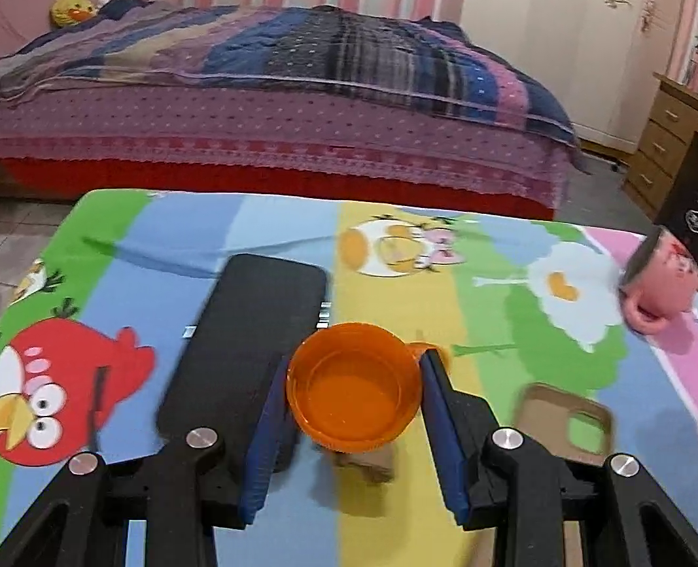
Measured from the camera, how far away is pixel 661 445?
0.214 metres

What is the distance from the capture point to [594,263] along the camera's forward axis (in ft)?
1.203

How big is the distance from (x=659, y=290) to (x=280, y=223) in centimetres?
35.4

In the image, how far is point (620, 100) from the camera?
203.9cm

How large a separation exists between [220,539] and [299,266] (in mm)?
192

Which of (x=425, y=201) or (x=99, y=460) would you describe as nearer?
(x=99, y=460)

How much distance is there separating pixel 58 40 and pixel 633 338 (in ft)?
6.610

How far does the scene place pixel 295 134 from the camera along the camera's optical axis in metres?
0.960

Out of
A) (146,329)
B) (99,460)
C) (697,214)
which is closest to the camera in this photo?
(99,460)

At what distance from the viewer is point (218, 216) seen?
1.143 feet

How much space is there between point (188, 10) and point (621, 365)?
2766mm

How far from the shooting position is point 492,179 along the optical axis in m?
1.020

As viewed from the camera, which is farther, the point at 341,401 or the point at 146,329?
the point at 146,329

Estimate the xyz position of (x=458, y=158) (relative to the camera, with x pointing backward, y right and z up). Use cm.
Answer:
(-98.7, 28.3, 32.2)

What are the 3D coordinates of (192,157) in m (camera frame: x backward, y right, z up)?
(-0.992, -0.421, 0.335)

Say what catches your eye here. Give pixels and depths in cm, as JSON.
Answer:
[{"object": "orange plastic bowl", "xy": [353, 394], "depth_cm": 11.4}, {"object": "black case", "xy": [248, 352], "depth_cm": 23.4}, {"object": "paper", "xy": [373, 466], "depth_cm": 18.2}, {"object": "bed", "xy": [255, 110], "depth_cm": 92.1}]

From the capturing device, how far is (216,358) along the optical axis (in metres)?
0.227

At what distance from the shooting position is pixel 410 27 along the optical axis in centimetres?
158.0
